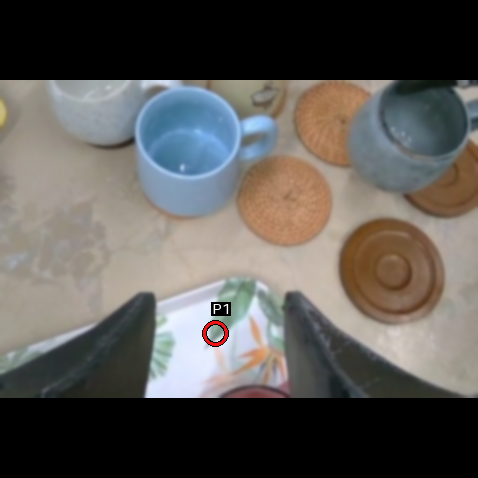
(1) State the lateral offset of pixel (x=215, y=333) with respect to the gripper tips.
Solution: left by 1.8 centimeters
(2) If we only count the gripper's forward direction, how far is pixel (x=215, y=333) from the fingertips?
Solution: 13.3 centimeters
